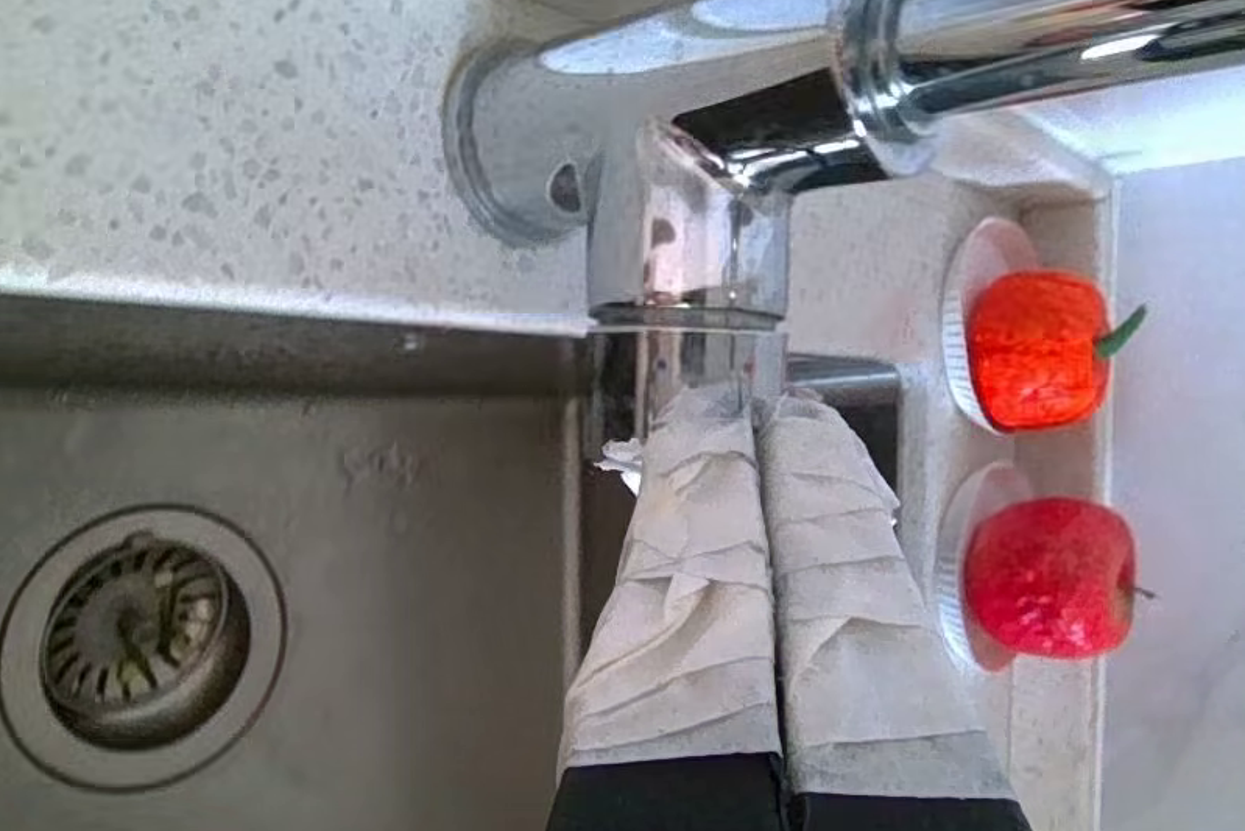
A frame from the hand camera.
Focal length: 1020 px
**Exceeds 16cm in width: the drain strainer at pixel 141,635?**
nope

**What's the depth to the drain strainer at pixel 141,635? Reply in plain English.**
From the viewpoint of this photo, the drain strainer at pixel 141,635 is 40.6cm away.

